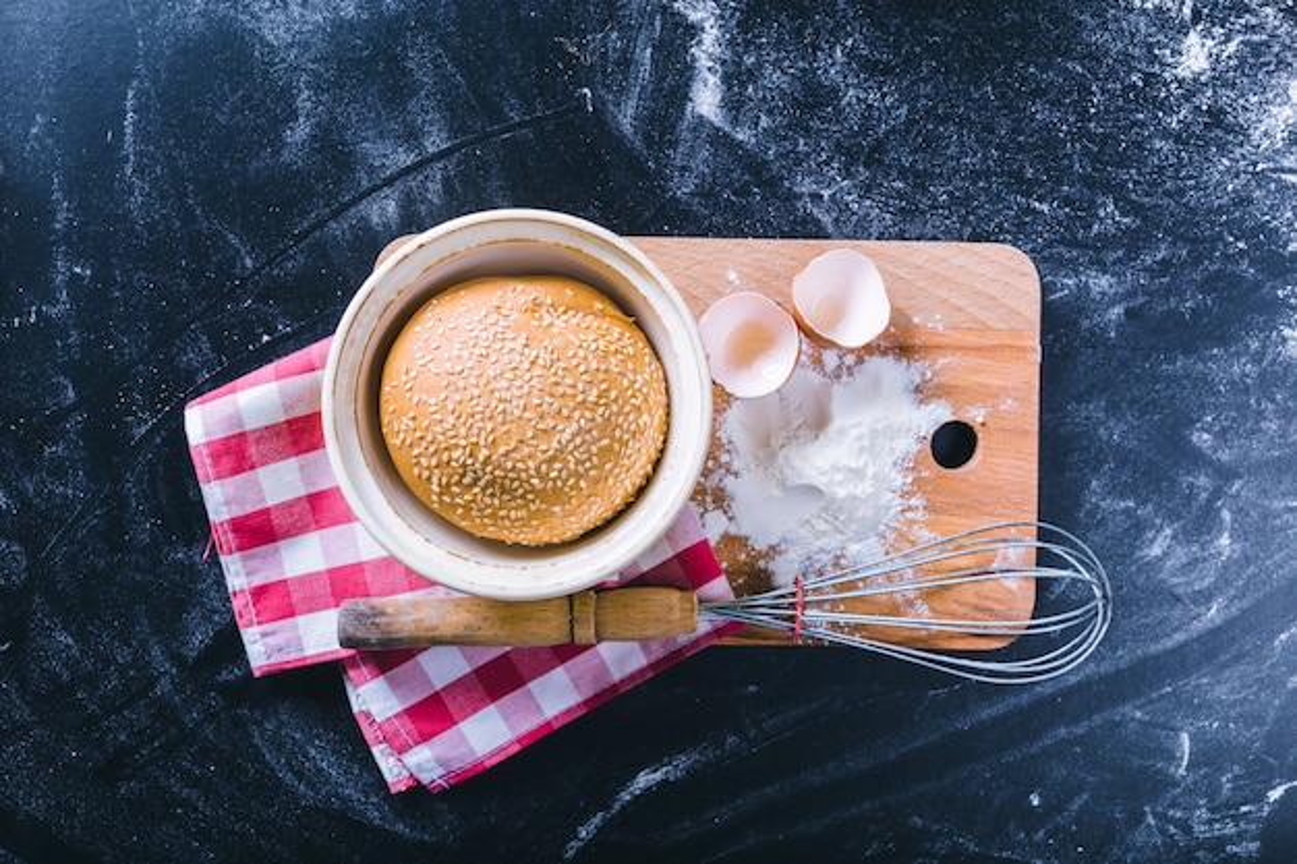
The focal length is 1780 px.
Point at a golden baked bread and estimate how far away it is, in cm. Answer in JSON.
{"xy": [523, 407], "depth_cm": 62.3}
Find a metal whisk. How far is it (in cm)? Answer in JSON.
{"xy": [804, 610], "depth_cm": 72.7}
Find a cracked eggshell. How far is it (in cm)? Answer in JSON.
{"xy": [748, 344], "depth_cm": 72.0}
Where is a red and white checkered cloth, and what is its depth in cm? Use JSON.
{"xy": [342, 560], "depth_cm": 73.9}
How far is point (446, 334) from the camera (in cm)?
63.1
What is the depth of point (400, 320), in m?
0.646
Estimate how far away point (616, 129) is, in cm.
77.9
